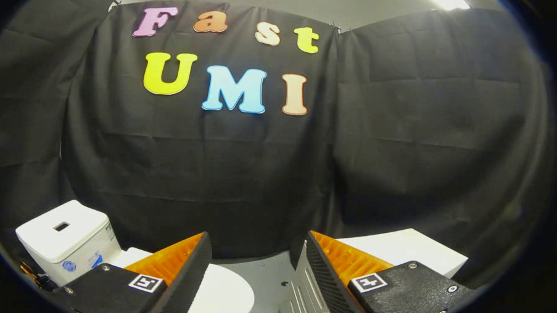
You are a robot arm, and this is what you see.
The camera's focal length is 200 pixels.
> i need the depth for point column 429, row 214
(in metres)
0.695 metres
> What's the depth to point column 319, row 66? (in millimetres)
1332 millimetres
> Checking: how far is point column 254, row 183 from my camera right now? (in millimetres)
1175 millimetres
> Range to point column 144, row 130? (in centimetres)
92.4 centimetres
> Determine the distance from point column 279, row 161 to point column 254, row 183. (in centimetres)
21.5 centimetres
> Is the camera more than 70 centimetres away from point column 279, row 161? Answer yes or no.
Yes
